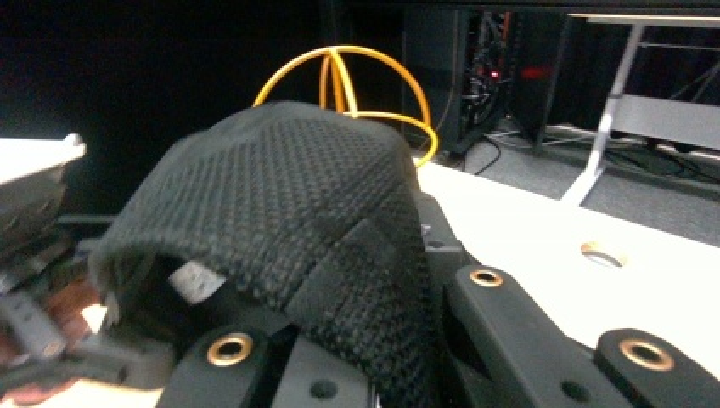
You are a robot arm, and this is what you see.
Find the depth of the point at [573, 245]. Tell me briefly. The z-distance from the camera to the point at [573, 245] is 457 mm.
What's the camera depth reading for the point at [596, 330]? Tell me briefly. The point at [596, 330] appears at a camera distance of 356 mm.
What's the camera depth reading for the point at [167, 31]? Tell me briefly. The z-distance from the camera to the point at [167, 31] is 1052 mm.
